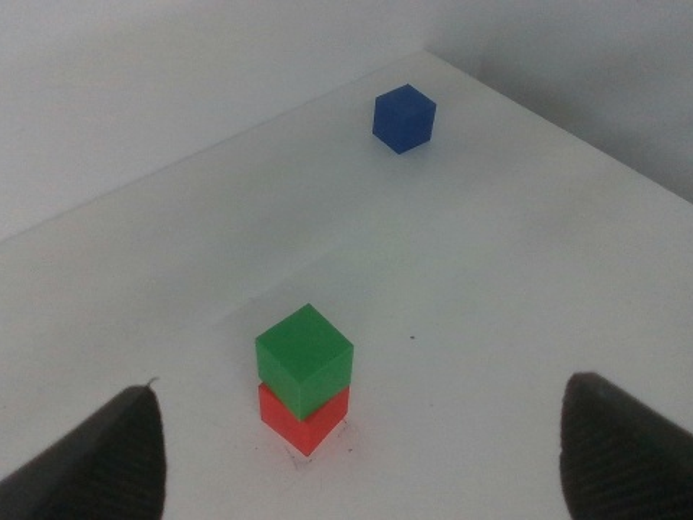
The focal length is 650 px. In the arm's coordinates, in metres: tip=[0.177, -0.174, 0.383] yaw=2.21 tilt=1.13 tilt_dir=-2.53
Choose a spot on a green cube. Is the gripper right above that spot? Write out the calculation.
Green cube: at (303, 348)
Where the gripper would land: below the picture
Gap right in the picture ≈ -0.018 m
Gap up in the picture ≈ 0.203 m
Picture right, in the arm's axes = (cos(yaw), sin(yaw)) = (cos(2.21), sin(2.21)) = (-0.597, 0.803)
Picture up, in the arm's axes = (-sin(yaw), cos(yaw)) = (-0.803, -0.597)
Move = gap right × picture right + gap up × picture up = -0.018 × (-0.597, 0.803) + 0.203 × (-0.803, -0.597) = (-0.152, -0.136) m
New position = tip + move = (0.177, -0.174) + (-0.152, -0.136) = (0.025, -0.310) m
Length of the move = √((-0.152)² + (-0.136)²) = 0.204 m
Lined up (within 0.02 m)? 0.204 ≥ 0.02, so no
